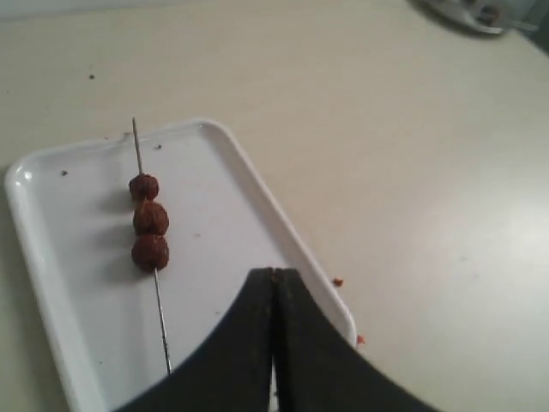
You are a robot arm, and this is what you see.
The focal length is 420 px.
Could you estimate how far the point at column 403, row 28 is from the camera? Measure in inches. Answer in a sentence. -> Along the camera's viewing axis, the point at column 403, row 28 is 26.0 in out.
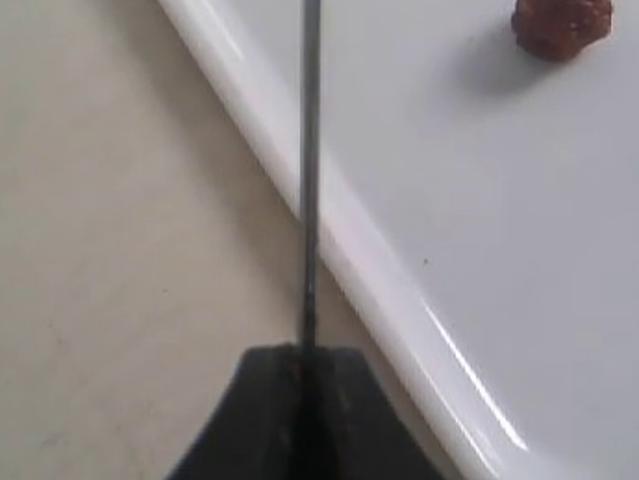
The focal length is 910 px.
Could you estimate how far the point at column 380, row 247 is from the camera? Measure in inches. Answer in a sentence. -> Along the camera's viewing axis, the point at column 380, row 247 is 9.7 in out.
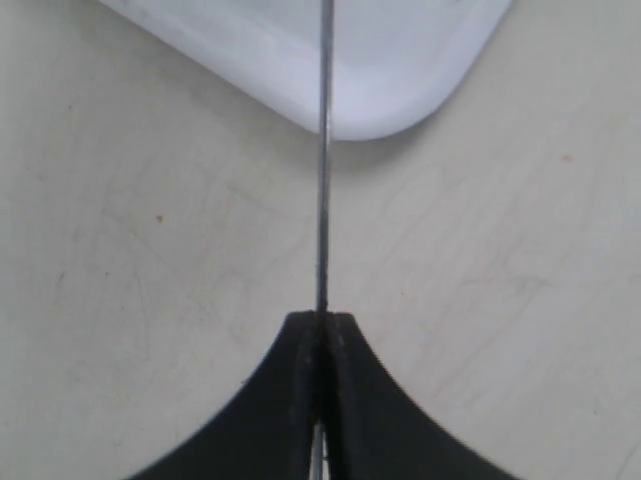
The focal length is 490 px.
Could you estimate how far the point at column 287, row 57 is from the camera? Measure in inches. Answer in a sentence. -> Along the camera's viewing axis, the point at column 287, row 57 is 5.6 in out.
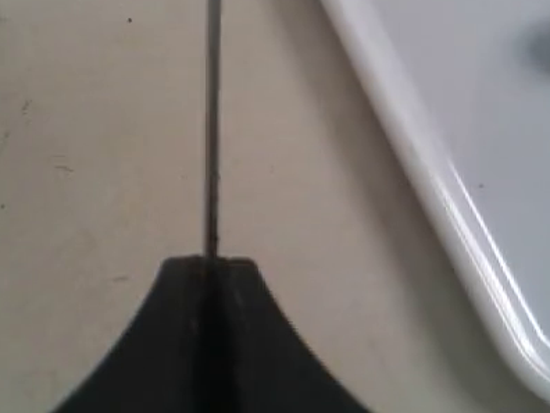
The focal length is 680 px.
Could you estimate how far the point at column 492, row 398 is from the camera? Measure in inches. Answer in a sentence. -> Along the camera's viewing axis, the point at column 492, row 398 is 9.0 in out.
